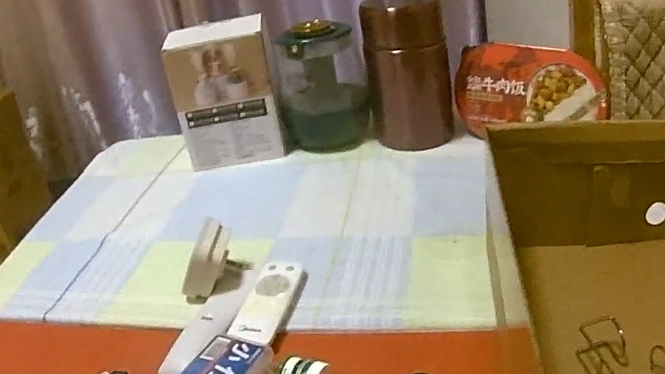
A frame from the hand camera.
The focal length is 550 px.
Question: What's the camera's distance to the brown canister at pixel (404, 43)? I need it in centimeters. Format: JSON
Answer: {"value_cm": 63.7}

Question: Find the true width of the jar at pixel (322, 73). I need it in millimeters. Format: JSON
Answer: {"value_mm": 117}

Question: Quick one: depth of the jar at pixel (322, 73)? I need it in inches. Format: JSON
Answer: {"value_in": 27.2}

